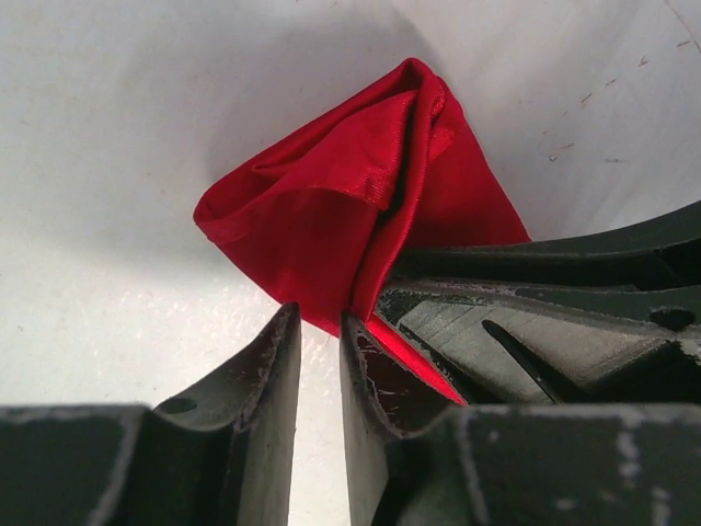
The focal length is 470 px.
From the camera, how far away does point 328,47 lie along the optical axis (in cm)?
13.4

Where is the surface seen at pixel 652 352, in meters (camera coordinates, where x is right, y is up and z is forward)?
(0.085, -0.025, 0.137)

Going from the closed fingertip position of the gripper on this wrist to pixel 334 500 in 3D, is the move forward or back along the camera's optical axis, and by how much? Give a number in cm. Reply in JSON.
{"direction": "forward", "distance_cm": 8.4}

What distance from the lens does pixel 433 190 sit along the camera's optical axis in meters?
0.158

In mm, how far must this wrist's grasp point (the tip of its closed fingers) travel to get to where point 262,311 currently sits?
26

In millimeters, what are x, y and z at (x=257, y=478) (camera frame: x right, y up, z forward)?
(-13, -30, 66)

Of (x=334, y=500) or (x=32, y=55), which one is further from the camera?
(x=334, y=500)

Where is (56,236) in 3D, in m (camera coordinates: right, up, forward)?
(-0.083, 0.008, 0.126)

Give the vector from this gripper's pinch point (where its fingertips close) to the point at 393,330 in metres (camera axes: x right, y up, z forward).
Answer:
(0.025, -0.003, 0.003)

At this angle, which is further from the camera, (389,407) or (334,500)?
(334,500)

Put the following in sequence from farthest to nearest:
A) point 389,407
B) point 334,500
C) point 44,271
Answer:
point 334,500 → point 44,271 → point 389,407

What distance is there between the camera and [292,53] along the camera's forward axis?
131 mm

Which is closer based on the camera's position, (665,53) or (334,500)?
(665,53)

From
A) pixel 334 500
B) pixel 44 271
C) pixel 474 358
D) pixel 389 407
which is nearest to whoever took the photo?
pixel 389 407

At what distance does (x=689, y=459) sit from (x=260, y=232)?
0.116 m

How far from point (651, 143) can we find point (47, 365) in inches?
9.69

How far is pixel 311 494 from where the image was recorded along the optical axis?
0.224m

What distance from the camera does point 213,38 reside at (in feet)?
0.397

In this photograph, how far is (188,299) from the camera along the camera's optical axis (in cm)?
15.2

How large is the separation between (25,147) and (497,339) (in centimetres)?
14.2

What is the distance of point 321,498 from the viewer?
0.228 meters

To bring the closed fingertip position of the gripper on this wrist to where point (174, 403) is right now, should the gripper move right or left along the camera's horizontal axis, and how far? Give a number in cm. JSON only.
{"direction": "left", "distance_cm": 1.8}

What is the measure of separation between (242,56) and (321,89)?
25mm

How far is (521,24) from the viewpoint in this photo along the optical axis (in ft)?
0.511

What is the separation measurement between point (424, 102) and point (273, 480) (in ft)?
0.331

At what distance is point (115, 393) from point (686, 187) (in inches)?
10.31

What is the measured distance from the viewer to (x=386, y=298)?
147mm
